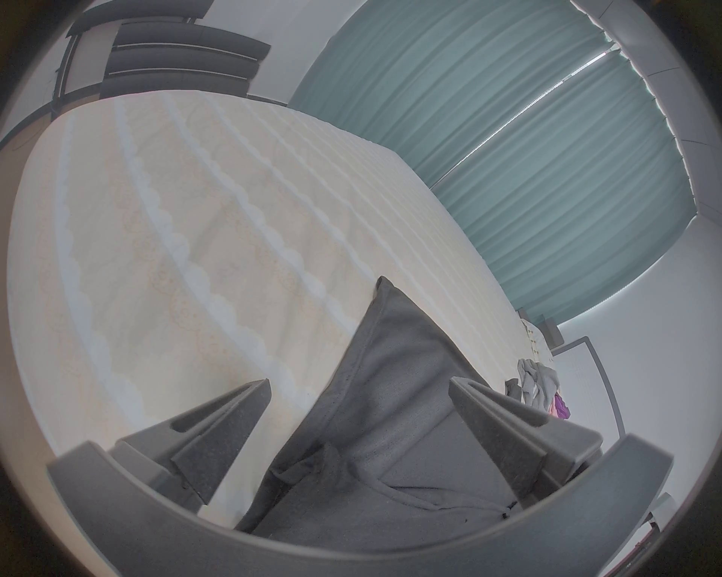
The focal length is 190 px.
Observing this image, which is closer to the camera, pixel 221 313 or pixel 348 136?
pixel 221 313

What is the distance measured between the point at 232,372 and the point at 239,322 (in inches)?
1.31

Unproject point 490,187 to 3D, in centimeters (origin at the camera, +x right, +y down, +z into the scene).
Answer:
(94.5, -73.4, 116.3)

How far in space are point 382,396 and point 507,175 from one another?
5.386 feet

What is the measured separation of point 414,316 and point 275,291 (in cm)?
16.3

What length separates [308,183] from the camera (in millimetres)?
250

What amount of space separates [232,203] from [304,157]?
0.20m

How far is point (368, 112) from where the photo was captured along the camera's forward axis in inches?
49.66

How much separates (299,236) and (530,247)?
5.701 feet

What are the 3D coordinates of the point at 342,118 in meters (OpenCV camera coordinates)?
(-0.153, -1.474, 1.369)

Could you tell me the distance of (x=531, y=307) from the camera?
141.6 centimetres

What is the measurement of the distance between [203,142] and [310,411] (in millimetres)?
302

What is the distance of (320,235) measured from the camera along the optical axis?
0.21 m

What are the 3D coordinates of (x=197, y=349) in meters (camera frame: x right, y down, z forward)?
(-0.096, 0.036, 0.093)

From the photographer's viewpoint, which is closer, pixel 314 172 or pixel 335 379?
pixel 335 379

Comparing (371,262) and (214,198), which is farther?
(371,262)

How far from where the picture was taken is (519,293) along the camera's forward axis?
1411 mm

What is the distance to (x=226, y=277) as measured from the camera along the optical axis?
12.4 cm

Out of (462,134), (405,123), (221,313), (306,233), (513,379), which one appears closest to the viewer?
(221,313)

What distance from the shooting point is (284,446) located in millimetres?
95

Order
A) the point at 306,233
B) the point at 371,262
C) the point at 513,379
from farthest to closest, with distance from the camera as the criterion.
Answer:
1. the point at 513,379
2. the point at 371,262
3. the point at 306,233

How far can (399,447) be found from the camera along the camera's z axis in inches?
5.39

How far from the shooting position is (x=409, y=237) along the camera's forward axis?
0.38 meters
